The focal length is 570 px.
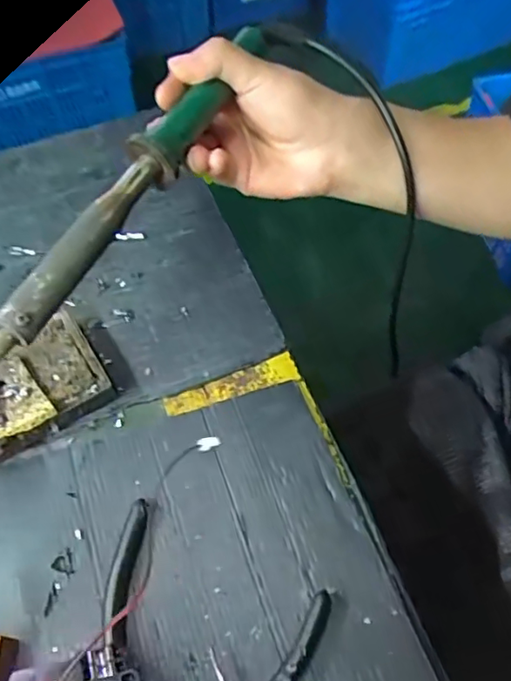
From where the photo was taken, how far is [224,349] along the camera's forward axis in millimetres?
382

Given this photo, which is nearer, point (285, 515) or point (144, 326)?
point (285, 515)

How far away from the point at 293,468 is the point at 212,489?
49 millimetres

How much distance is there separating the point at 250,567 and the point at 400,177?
261 mm

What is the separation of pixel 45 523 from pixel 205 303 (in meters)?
0.177

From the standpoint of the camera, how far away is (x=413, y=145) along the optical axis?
35.7 centimetres

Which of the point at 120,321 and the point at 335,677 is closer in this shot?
the point at 335,677

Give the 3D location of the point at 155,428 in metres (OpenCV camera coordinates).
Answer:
(-0.063, 0.055, 0.356)

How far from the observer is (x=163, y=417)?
362mm

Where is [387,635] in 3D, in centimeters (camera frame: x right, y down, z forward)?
(6.7, 14.9, 28.4)

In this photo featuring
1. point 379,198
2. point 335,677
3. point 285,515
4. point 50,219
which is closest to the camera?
point 335,677

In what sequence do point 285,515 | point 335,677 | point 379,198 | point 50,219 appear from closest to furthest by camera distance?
point 335,677 < point 285,515 < point 379,198 < point 50,219

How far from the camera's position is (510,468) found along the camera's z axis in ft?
1.268

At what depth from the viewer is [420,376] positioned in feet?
1.520

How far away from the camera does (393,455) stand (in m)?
0.441

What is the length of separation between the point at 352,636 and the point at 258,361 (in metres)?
0.171

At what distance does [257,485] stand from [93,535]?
0.096 meters

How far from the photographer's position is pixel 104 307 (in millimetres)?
408

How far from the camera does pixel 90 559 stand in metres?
0.312

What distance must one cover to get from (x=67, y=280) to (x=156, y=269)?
0.508 feet

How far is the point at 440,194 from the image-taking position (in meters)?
0.382

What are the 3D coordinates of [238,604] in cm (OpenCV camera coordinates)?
(-0.9, 13.9, 29.6)
